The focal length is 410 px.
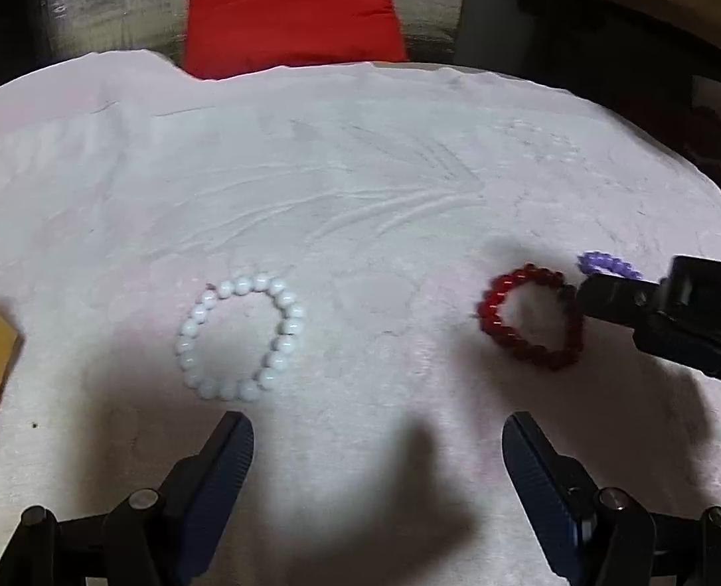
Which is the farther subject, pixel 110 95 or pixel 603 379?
pixel 110 95

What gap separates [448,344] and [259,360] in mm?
86

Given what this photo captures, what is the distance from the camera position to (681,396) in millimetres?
164

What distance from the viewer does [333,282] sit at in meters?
0.21

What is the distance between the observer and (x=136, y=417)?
0.506 feet

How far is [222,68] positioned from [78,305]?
531 millimetres

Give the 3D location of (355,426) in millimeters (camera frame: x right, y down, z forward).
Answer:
(-2, 53, 156)

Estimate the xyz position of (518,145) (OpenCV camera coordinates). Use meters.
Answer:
(0.145, -0.138, 0.340)

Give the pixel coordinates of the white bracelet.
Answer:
(240,336)

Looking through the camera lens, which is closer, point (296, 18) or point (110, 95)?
point (110, 95)

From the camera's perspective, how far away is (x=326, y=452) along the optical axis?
14.8 cm

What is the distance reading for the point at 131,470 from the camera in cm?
13.8

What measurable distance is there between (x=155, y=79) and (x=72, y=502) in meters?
0.49

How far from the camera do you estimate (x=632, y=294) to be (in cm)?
12.8

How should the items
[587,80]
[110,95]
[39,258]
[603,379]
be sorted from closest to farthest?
[603,379], [39,258], [110,95], [587,80]

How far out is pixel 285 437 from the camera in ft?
0.50

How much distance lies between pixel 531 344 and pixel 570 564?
0.430 ft

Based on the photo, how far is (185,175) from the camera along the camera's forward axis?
28.5cm
